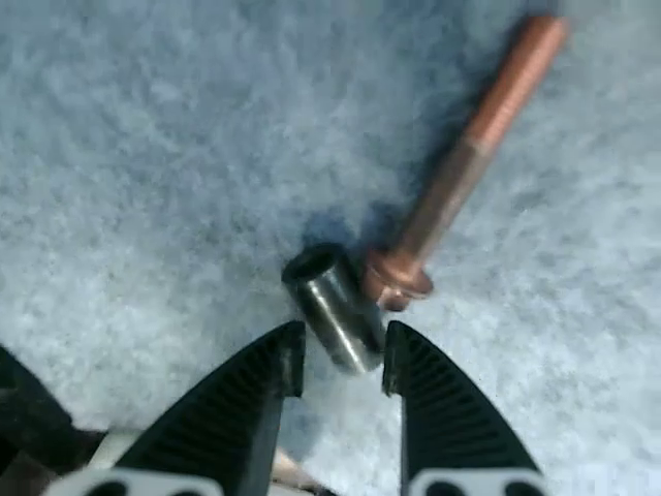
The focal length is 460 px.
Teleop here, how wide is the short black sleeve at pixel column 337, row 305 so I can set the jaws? 17 mm
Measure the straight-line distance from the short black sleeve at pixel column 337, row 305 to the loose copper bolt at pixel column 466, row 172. 45 mm
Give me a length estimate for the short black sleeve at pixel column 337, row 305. 38 mm
